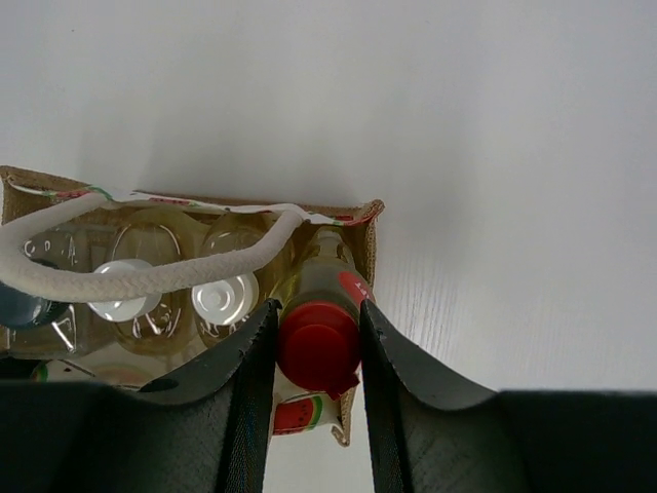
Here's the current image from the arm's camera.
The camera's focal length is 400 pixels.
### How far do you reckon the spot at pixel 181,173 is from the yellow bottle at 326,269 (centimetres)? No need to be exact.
Estimated: 26 centimeters.

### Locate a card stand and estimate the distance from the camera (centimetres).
I can't find the card stand in this picture.

